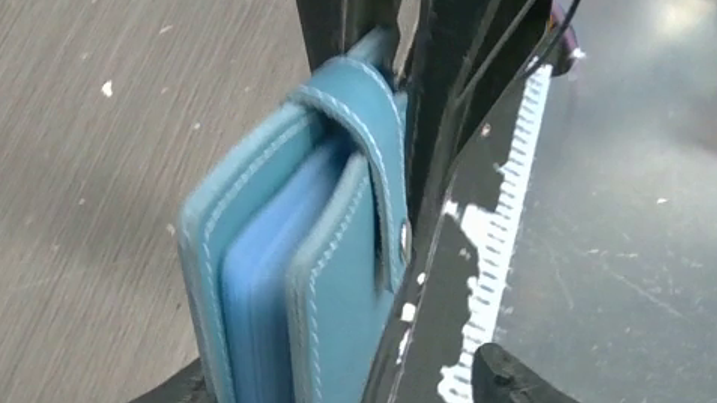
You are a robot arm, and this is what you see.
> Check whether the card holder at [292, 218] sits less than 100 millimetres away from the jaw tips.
Yes
